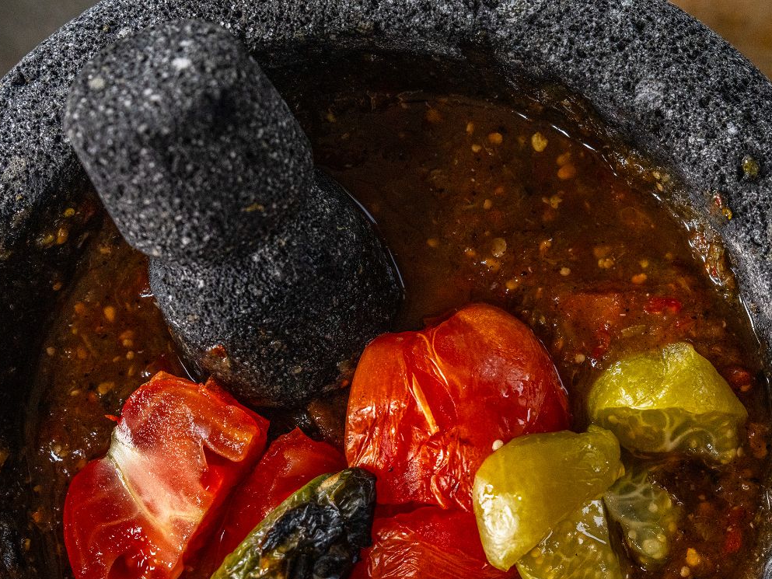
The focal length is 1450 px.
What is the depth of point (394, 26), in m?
0.322
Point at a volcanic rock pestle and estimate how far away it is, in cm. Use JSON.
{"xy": [231, 213], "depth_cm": 28.2}
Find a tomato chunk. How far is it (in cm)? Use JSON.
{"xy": [155, 504], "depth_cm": 32.2}
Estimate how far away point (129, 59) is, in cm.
27.1
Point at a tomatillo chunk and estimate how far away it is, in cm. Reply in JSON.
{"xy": [669, 404], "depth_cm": 32.2}
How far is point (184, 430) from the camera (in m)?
0.325
